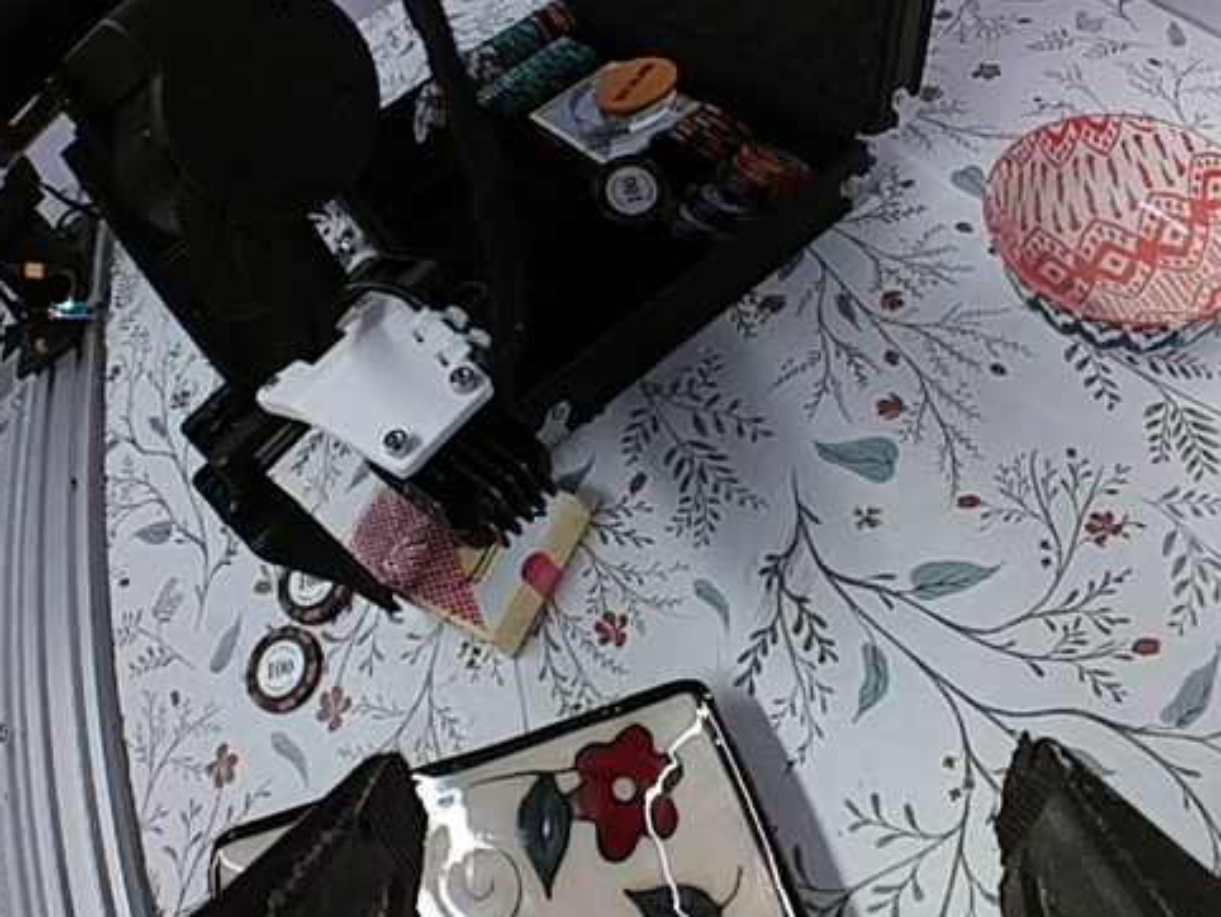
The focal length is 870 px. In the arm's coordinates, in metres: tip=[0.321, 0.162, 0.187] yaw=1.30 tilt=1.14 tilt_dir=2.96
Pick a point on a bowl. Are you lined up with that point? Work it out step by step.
Bowl: at (1131, 226)
Where the gripper would land if lowered vertically: (839, 891)
Gap right in the image ≈ 0.158 m
Gap up in the image ≈ 0.241 m
Image right, in the arm's axes = (cos(yaw), sin(yaw)) = (cos(1.30), sin(1.30)) = (0.267, 0.964)
Image up, in the arm's axes = (-sin(yaw), cos(yaw)) = (-0.964, 0.267)
Move = gap right * image right + gap up * image up = 0.158 * (0.267, 0.964) + 0.241 * (-0.964, 0.267) = (-0.190, 0.217) m
Target = tip + move = (0.321, 0.162) + (-0.190, 0.217) = (0.131, 0.379) m
Length of the move = sqrt((-0.190)^2 + 0.217^2) = 0.288 m
Lined up (within 0.02 m)? 0.288 >= 0.02, so no
